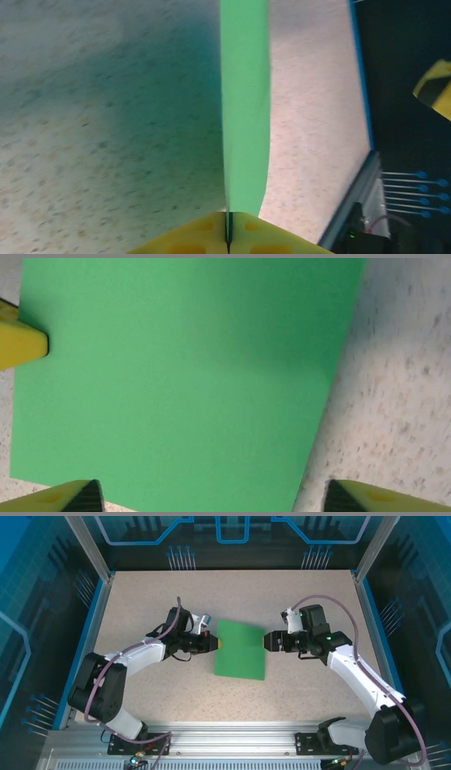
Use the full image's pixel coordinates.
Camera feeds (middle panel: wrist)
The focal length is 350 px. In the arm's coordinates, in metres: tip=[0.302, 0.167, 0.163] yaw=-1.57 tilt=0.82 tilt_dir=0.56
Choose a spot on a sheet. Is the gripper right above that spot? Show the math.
Sheet: pixel (179, 363)
Where the gripper would land: (332, 463)
Gap right in the image ≈ -0.069 m
Gap up in the image ≈ 0.061 m
Image right, in the arm's axes = (cos(yaw), sin(yaw)) = (cos(-1.57), sin(-1.57)) = (0.001, -1.000)
Image up, in the arm's axes = (-sin(yaw), cos(yaw)) = (1.000, 0.001)
Move = gap right × image right + gap up × image up = -0.069 × (0.001, -1.000) + 0.061 × (1.000, 0.001) = (0.061, 0.069) m
Goal = tip + move = (0.302, 0.167) + (0.061, 0.069) = (0.363, 0.236) m
Length of the move = √(0.061² + 0.069²) = 0.092 m
Lined up (within 0.02 m)? 0.092 ≥ 0.02, so no
